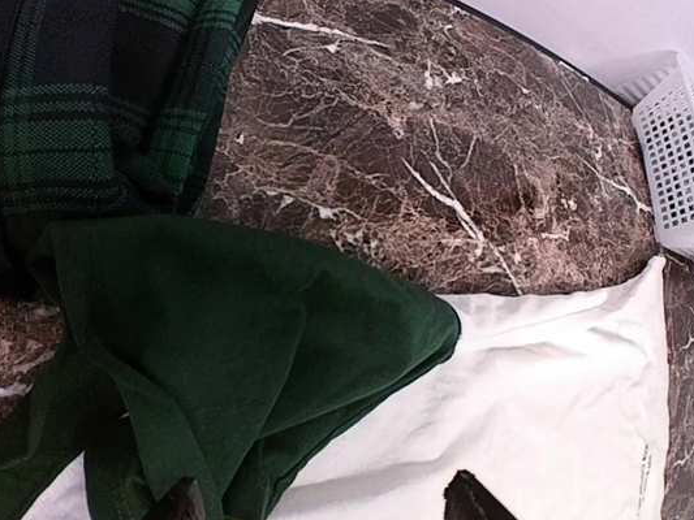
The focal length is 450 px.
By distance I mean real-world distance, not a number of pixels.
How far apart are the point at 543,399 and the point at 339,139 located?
0.231 m

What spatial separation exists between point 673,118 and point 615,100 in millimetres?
84

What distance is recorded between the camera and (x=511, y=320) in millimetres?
279

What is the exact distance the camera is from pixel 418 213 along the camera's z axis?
0.269 m

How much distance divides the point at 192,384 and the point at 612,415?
37.5cm

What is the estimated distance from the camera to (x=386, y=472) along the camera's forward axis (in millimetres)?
221

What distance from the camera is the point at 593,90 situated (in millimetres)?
449

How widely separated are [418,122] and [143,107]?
0.181 m

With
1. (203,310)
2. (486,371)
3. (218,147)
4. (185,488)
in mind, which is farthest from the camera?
(486,371)

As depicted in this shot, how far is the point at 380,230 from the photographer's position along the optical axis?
0.826ft

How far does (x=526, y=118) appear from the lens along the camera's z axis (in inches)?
13.93

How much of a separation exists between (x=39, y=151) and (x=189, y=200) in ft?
0.257

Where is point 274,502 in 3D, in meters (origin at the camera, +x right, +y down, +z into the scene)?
(-0.031, 0.107, 0.176)

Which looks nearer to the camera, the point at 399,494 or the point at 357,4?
the point at 399,494

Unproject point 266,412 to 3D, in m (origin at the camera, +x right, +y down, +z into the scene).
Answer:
(-0.032, 0.062, 0.172)

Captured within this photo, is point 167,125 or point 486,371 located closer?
point 167,125

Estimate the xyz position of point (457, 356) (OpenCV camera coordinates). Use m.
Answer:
(0.066, 0.057, 0.257)

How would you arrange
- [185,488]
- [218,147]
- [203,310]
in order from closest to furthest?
[185,488] → [203,310] → [218,147]

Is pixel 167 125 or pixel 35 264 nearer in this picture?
pixel 35 264

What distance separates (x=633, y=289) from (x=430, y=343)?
0.307m

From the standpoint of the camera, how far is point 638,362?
0.388m

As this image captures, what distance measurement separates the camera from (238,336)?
16.9 centimetres

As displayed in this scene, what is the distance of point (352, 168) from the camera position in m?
0.250
